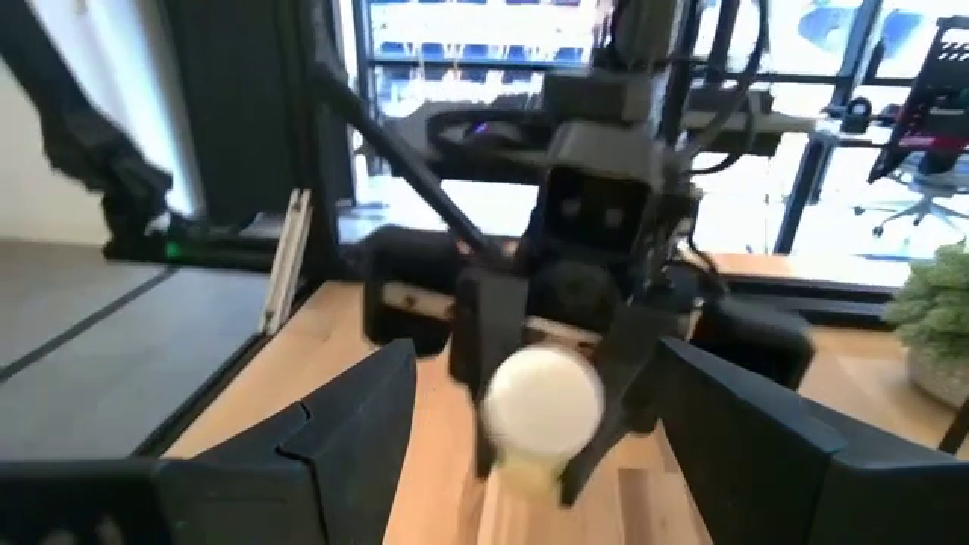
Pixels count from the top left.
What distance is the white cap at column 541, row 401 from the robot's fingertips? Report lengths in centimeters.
1.1

